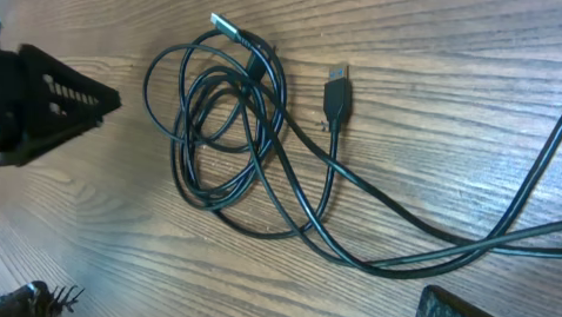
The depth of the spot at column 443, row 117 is 22.7 cm.
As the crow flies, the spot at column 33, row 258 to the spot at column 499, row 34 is 61.7 cm.
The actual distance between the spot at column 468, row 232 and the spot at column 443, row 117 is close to 6.5 cm.
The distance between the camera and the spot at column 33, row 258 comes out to 53.0 cm.
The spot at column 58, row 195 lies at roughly 50.1 cm from the camera.
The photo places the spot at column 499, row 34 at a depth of 21.5 cm.
